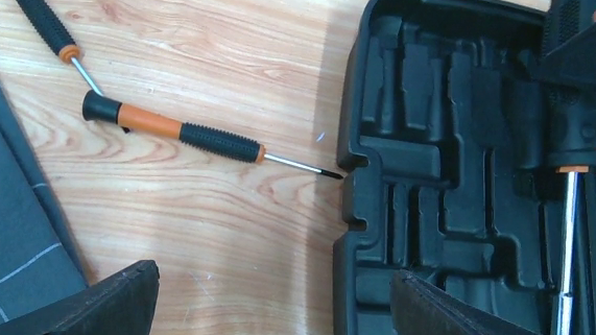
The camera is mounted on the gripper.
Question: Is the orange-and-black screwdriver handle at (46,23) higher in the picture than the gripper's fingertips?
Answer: Yes.

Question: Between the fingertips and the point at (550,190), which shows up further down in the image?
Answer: The fingertips.

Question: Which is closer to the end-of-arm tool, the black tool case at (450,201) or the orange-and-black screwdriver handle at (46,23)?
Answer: The black tool case.

